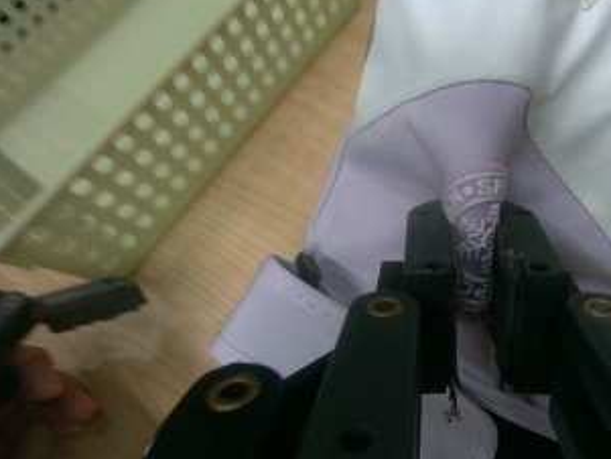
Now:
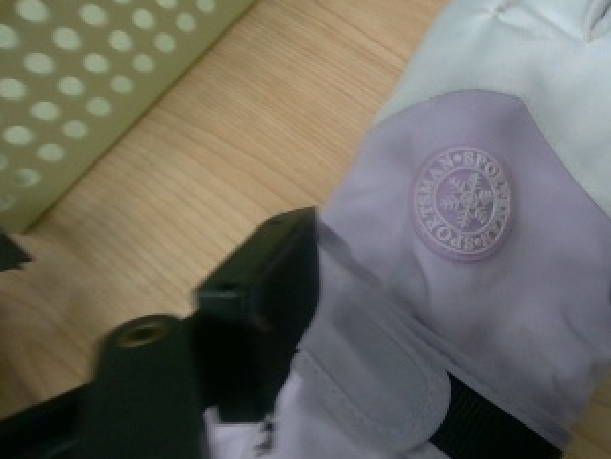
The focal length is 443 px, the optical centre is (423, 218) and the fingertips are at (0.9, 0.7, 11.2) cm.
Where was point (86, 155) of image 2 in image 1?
[167, 219]
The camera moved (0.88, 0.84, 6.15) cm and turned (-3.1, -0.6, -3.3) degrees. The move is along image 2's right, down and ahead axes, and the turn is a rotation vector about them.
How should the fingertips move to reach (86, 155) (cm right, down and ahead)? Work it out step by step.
Match in image 1: (167, 219)
Lens distortion: small
With the camera's turn undone = (167, 219) rotated by (3.1, 0.6, 3.3) degrees = (174, 181)
Parallax in x = 174 − 86 = 88 px
Pixels from centre = 174 − 423 = -249 px
Depth = (focal length × move right − pixels from centre × move ahead) / parallax = (443 × 0.88 − (-249) × 6.15) / 88 = (389.84 − (-1531.35)) / 88 = 1921.19 / 88 = 21.8 cm
Right of the camera ≈ -16.8 cm
Down from the camera ≈ -3.2 cm
Offset = (right, down, depth) − fingertips = (-16.8, -3.2, 21.8) − (0.9, 0.7, 11.2) = (-17.7, -3.9, 10.6) cm
Between the fingers? no
